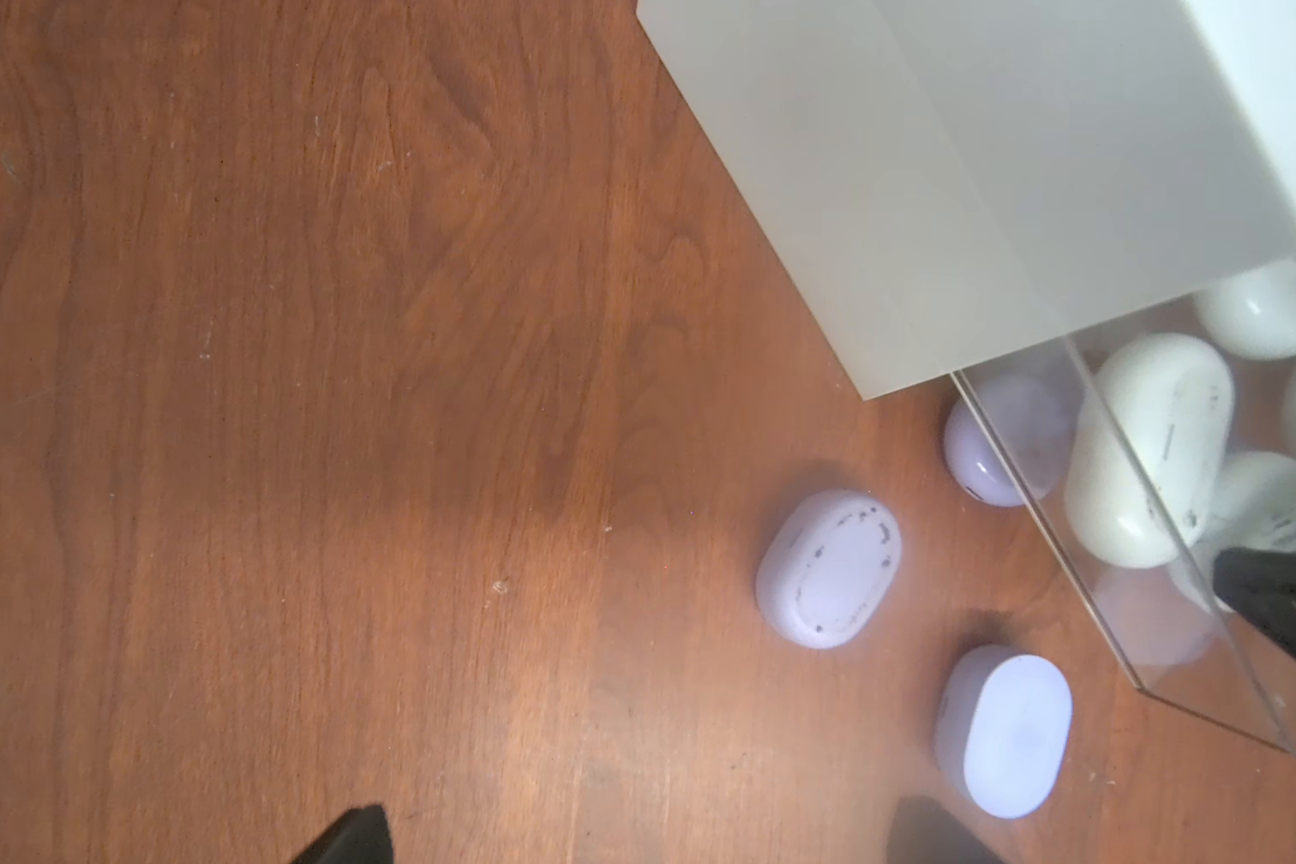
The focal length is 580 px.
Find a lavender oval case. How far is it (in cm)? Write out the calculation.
Position in the image: (825, 577)
Edges: (789, 638), (868, 497)
Size in pixels = sqrt((868 - 789)^2 + (638 - 497)^2) = 162 px
Physical size ≈ 5.6 cm
Distance = focal length * physical size / size in pixels = 580 * 5.6 / 162 = 20.0 cm
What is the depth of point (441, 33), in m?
0.212
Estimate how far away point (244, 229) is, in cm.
20.5
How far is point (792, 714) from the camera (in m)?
0.234
